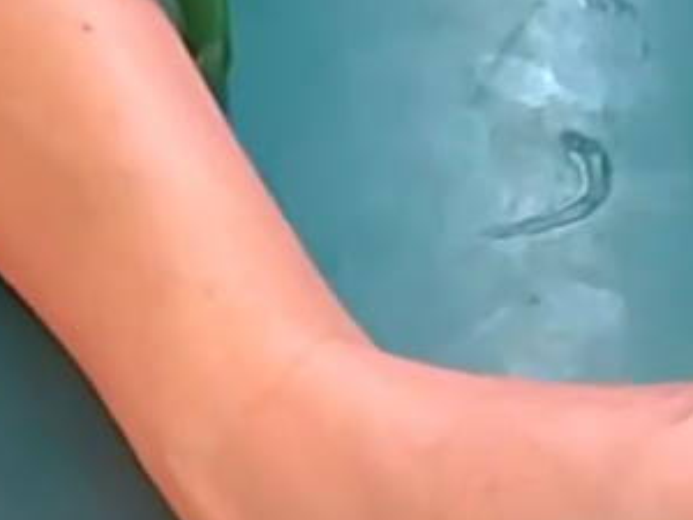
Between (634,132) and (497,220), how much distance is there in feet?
0.118

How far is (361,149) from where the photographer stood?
32.0 cm

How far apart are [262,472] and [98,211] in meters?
0.052

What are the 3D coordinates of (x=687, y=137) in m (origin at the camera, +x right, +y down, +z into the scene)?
(0.074, -0.026, 0.318)

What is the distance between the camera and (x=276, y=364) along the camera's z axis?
23.7cm

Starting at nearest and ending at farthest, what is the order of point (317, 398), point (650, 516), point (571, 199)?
point (650, 516)
point (317, 398)
point (571, 199)

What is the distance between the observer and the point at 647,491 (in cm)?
20.9

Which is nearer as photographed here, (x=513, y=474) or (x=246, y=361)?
(x=513, y=474)

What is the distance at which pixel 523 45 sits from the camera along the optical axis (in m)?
0.324

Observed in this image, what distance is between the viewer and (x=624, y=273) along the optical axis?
0.312 metres

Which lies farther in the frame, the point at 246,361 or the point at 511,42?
the point at 511,42

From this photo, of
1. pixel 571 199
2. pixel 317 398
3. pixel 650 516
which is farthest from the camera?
pixel 571 199

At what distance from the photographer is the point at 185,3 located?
29.4cm

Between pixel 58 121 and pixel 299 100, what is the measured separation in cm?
7.6

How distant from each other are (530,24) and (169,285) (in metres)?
0.122

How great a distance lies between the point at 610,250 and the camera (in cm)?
31.4

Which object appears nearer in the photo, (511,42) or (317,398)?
(317,398)

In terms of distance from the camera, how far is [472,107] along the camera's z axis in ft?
1.052

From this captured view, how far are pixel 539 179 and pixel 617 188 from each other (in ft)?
0.056

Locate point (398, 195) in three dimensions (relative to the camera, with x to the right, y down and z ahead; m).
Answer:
(0.011, -0.014, 0.318)

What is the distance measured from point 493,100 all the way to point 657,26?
0.041 metres

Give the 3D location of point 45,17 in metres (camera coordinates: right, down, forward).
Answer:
(-0.052, -0.042, 0.263)

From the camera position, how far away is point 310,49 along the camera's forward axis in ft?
1.061
